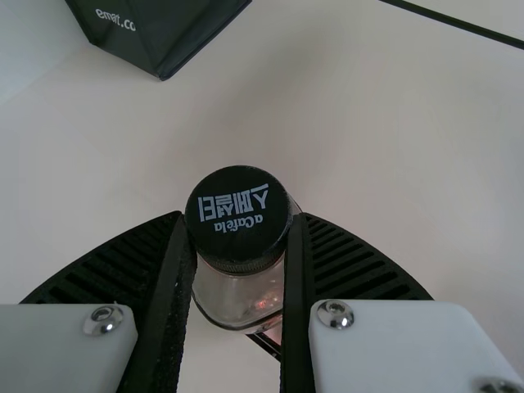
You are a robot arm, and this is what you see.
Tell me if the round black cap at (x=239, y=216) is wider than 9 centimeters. no
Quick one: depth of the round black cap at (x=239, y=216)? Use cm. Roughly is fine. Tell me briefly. It's roughly 12 centimeters from the lens.
